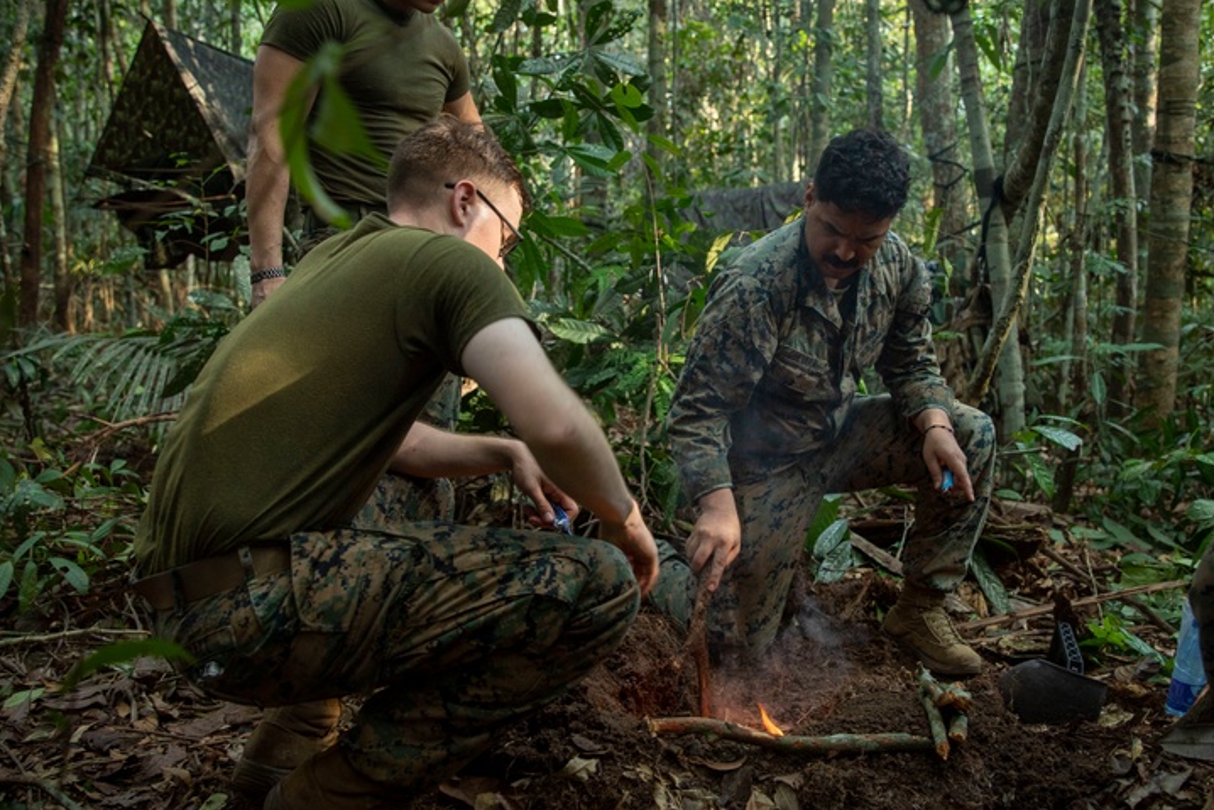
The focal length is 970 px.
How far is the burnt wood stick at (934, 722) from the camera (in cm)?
253.7
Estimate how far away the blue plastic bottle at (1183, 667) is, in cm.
274.0
